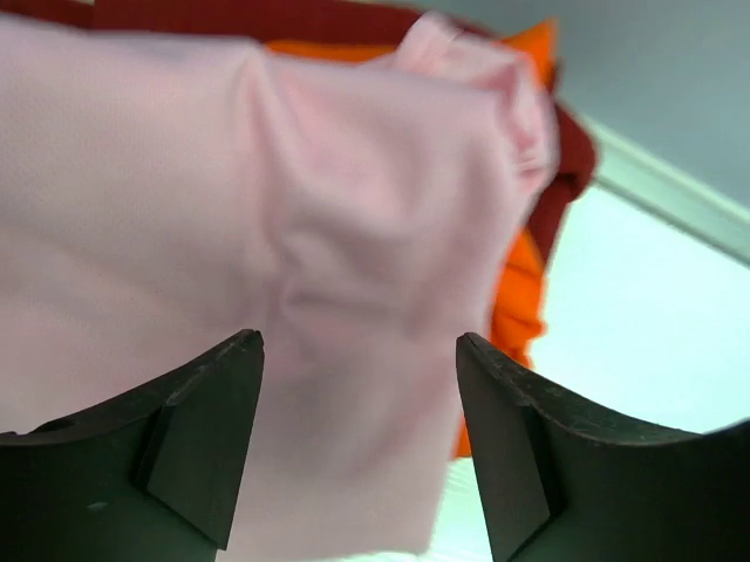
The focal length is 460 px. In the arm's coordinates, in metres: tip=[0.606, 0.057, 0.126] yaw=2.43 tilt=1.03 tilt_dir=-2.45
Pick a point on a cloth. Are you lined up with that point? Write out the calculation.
Cloth: pixel (202, 190)
Where the gripper would land if lowered straight down: (340, 338)
Gap right in the image ≈ -0.053 m
Gap up in the image ≈ 0.052 m
Image right, in the arm's axes = (cos(yaw), sin(yaw)) = (cos(2.43), sin(2.43)) = (-0.757, 0.653)
Image up, in the arm's axes = (-sin(yaw), cos(yaw)) = (-0.653, -0.757)
Move = gap right * image right + gap up * image up = -0.053 * (-0.757, 0.653) + 0.052 * (-0.653, -0.757) = (0.006, -0.074) m
Goal = tip + move = (0.606, 0.057) + (0.006, -0.074) = (0.612, -0.017) m
Length of the move = sqrt(0.006^2 + (-0.074)^2) = 0.074 m
Lined up (within 0.02 m)? 0.074 >= 0.02, so no
